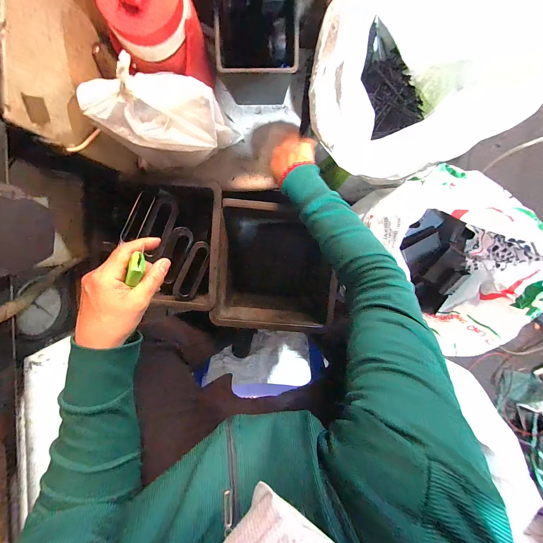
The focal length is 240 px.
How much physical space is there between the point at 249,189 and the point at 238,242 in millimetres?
202

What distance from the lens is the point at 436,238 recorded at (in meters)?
0.63

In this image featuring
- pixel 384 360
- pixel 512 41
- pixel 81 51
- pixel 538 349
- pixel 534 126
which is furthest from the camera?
pixel 538 349

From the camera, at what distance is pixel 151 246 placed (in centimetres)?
31.3

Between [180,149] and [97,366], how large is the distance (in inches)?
12.80

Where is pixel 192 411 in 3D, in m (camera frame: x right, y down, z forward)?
(-0.138, 0.242, 0.425)

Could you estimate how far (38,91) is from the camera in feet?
0.98

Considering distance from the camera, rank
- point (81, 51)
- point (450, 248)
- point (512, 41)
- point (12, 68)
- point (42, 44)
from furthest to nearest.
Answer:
point (450, 248), point (512, 41), point (81, 51), point (42, 44), point (12, 68)

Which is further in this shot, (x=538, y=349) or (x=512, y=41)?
(x=538, y=349)

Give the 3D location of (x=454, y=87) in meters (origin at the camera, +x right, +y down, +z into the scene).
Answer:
(0.380, -0.383, 0.508)

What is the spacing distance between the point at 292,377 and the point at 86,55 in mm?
1090

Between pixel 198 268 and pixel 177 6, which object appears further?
pixel 198 268

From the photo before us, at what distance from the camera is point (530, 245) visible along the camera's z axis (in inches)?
18.38

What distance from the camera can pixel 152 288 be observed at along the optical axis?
28.6 cm

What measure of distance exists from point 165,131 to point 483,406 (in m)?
0.83

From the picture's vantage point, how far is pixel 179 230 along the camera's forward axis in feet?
1.61

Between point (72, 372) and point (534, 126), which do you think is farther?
point (534, 126)

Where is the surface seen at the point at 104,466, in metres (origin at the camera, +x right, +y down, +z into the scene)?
(-0.202, 0.235, 0.295)

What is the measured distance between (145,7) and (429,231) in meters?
0.69

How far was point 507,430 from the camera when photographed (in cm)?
51.8

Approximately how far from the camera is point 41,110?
0.30 metres

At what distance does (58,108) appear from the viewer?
32.9 centimetres

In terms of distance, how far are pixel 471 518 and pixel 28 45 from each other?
22.92 inches
